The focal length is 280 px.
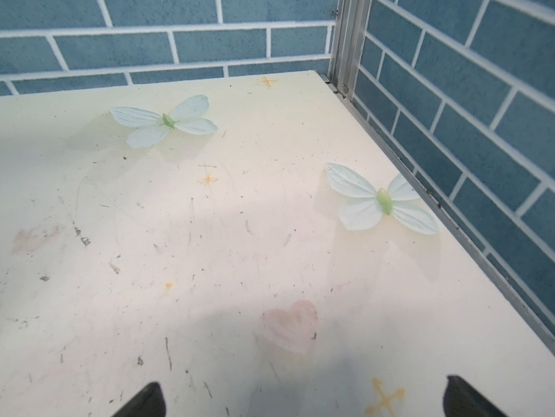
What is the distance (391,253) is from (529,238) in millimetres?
130

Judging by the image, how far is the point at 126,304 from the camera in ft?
0.61

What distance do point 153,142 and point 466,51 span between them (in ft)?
1.08

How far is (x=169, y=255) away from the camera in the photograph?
0.21 meters

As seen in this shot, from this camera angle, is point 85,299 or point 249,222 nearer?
point 85,299

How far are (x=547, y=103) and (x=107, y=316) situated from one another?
0.35 m

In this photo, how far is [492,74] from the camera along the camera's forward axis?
0.25 meters

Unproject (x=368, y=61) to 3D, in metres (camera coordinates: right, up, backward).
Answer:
(0.137, 0.201, -0.425)

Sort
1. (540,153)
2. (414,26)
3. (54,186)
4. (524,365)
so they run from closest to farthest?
(524,365)
(540,153)
(54,186)
(414,26)

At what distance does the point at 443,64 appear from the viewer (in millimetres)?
309

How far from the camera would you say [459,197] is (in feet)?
0.99

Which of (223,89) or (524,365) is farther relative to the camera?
(223,89)

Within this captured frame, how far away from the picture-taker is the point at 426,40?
12.97 inches

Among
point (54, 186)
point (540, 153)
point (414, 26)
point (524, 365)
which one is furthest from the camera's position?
point (414, 26)

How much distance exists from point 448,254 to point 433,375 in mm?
97

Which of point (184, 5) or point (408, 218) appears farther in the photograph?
point (184, 5)

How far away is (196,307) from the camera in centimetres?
18.6

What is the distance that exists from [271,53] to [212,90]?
0.09 metres

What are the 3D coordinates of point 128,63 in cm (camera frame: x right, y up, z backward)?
(-18.3, 16.5, -37.5)

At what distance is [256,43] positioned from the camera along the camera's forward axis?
1.268 feet

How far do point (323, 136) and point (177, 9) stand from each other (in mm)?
217

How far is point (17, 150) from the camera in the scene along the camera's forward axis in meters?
0.29

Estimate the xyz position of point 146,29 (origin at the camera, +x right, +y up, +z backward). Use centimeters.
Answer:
(-15.1, 19.3, -35.6)
